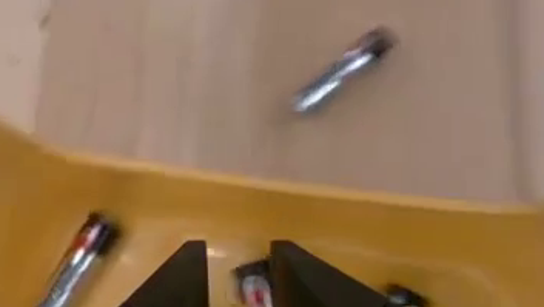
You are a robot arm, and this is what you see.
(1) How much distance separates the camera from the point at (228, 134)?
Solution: about 20.5 cm
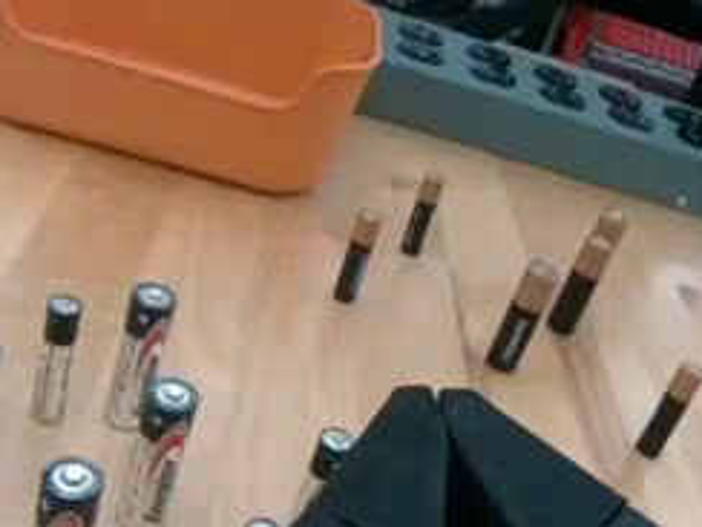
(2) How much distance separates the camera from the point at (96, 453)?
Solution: about 29.3 cm
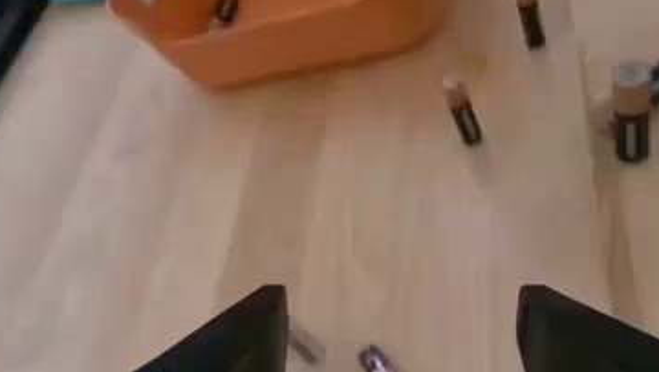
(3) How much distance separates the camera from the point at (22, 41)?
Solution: about 58.8 cm
